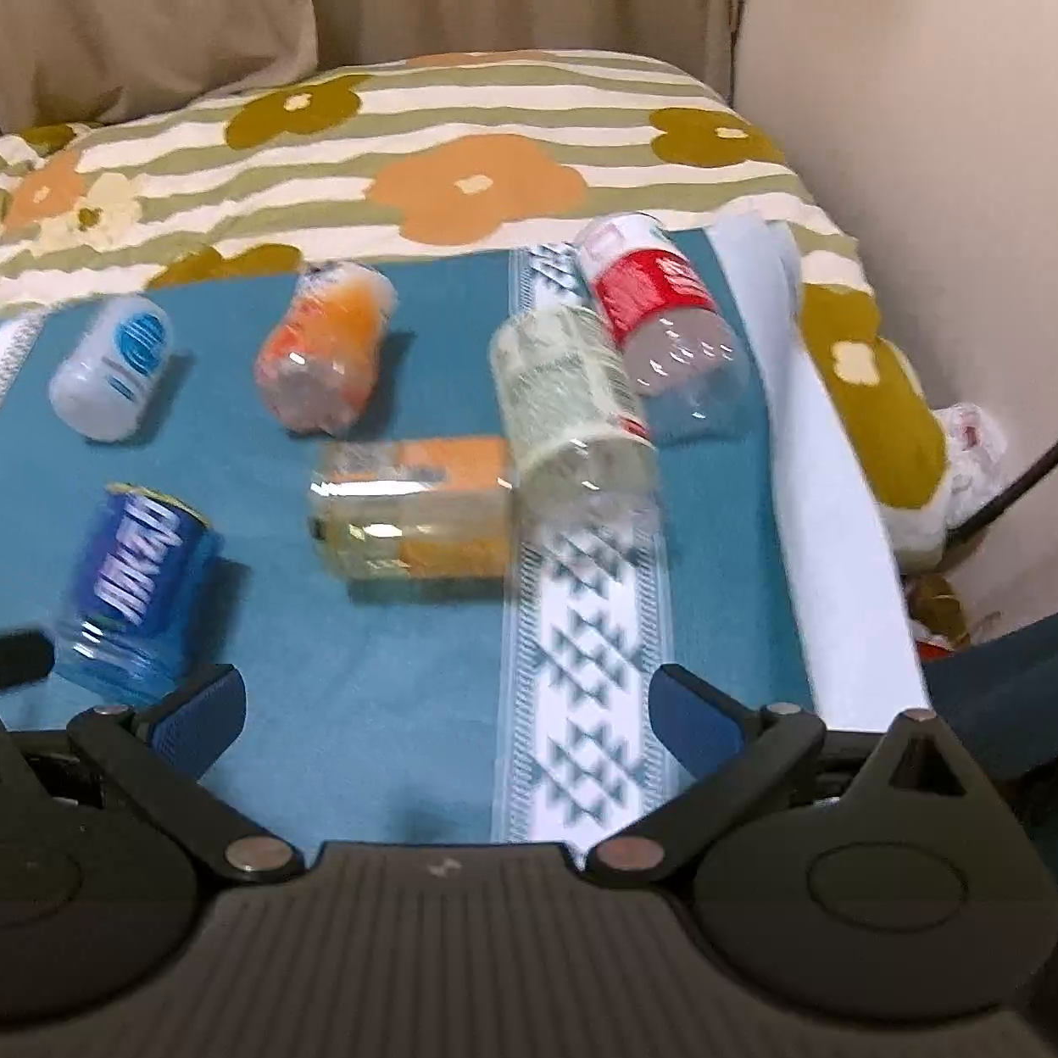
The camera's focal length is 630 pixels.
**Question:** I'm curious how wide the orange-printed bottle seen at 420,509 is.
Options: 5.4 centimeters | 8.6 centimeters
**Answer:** 5.4 centimeters

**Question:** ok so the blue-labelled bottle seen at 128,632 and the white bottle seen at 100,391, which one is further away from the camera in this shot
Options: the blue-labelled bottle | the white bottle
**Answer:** the white bottle

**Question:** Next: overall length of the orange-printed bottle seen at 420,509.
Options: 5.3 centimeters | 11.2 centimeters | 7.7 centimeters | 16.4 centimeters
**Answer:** 7.7 centimeters

